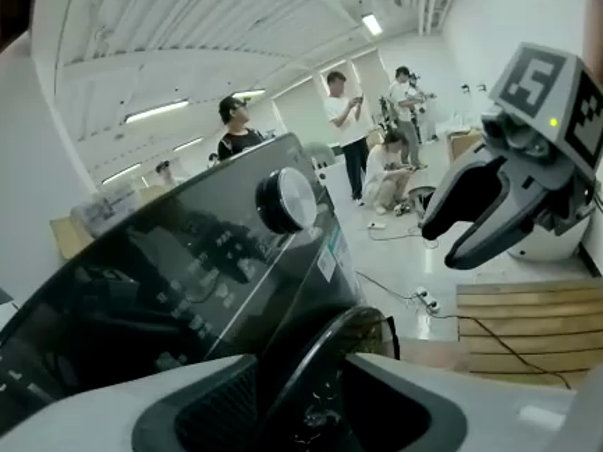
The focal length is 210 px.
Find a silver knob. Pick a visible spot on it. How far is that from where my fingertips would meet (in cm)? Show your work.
Where the fingertips would meet: at (319, 349), depth ≈ 11.0 cm
Silver knob: at (287, 199), depth ≈ 18.7 cm
Forward = object depth − fingertip depth = 18.7 − 11.0 = 7.7 cm
Right of the fingertips ≈ -2.4 cm
Down from the fingertips ≈ -10.2 cm
Straight-line distance = √(forward² + right² + down²) = √(7.7² + (-2.4)² + (-10.2)²) = 13.0 cm
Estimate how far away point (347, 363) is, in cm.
10.3
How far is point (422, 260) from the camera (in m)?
1.471
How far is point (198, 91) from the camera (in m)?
3.293
